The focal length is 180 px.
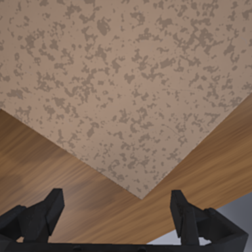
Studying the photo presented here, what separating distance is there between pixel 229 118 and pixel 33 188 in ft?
0.70

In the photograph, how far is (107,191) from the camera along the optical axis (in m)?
0.19

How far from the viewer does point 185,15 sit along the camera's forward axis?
67 mm

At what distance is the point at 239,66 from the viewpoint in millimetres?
73

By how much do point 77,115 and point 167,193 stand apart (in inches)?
5.89

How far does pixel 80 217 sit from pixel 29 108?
6.70 inches

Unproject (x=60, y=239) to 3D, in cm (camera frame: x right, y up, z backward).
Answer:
(-8.1, -14.1, -22.2)

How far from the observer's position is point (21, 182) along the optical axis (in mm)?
195

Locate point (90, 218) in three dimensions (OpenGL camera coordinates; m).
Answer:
(-0.041, -0.107, -0.208)

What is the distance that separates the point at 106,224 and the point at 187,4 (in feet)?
0.73

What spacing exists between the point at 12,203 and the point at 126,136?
195 mm

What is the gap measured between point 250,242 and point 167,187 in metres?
0.13

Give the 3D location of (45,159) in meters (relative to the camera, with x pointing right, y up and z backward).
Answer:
(-0.082, -0.034, -0.183)

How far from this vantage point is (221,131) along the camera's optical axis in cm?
16.5

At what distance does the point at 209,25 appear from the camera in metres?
0.07

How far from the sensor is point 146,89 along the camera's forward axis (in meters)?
0.08

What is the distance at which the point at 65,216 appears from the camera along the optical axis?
0.685 feet

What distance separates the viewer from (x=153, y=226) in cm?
20.8
